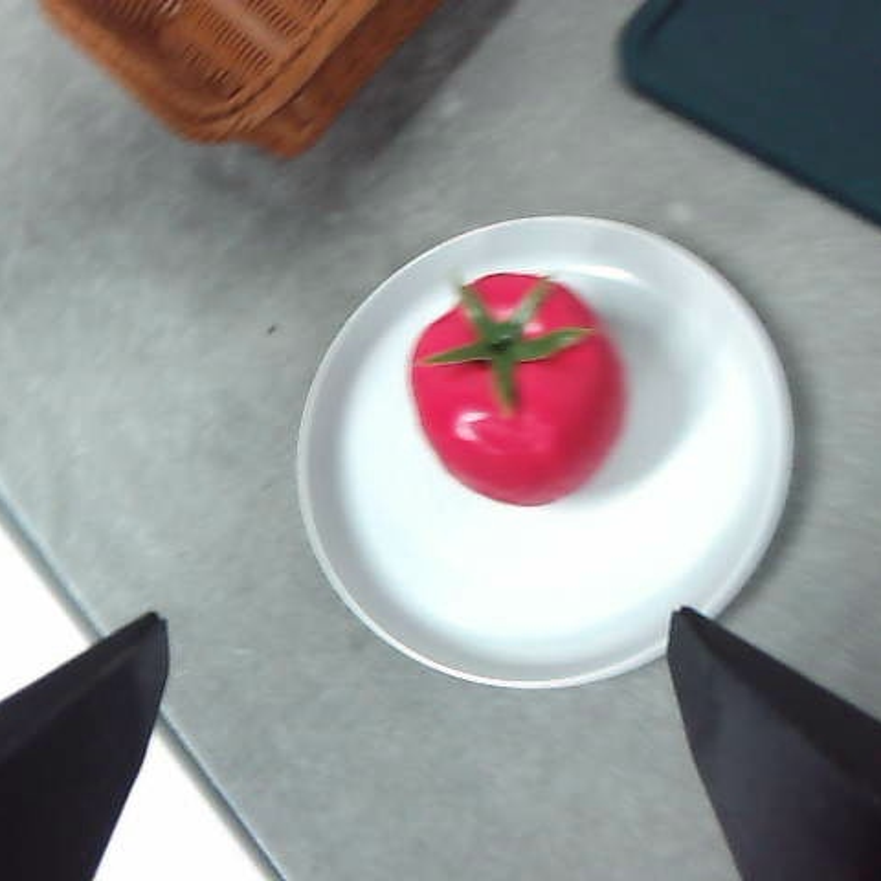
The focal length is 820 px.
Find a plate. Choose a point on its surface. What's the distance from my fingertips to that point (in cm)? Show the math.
Where the fingertips would meet: at (424, 636), depth: about 12.3 cm
Plate: at (680, 551), depth: about 29.7 cm
Ahead = object depth - fingertip depth = 29.7 - 12.3 = 17.4 cm
Right of the fingertips: about 9.3 cm
Down from the fingertips: about 1.1 cm
Distance = sqrt(ahead^2 + right^2 + down^2) = sqrt(17.4^2 + 9.3^2 + 1.1^2) = 19.8 cm
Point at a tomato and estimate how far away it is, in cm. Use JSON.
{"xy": [518, 388], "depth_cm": 27.7}
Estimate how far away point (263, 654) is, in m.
0.343
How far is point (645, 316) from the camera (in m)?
0.327
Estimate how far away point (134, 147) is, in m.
0.460
